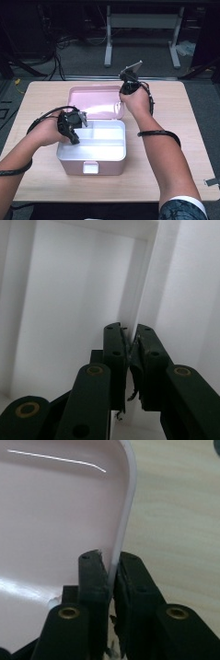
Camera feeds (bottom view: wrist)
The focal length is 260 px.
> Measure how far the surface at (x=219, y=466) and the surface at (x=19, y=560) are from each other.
19.8 centimeters
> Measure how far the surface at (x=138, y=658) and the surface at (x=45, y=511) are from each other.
12.1 centimeters
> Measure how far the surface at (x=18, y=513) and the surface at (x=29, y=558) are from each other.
3.3 centimeters
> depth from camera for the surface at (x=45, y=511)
17.3 centimeters
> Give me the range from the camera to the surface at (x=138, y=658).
8.3 centimeters
